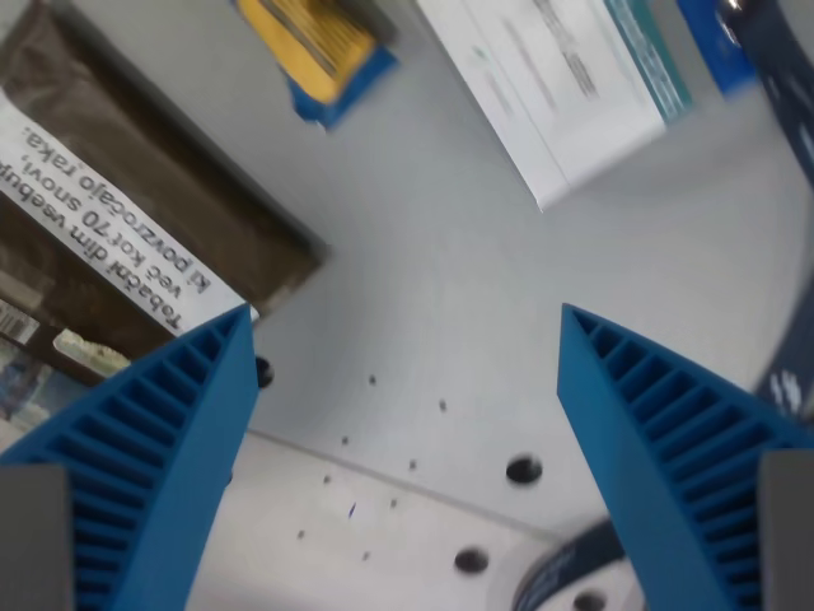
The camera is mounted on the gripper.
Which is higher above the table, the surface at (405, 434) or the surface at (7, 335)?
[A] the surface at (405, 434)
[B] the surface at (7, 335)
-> B
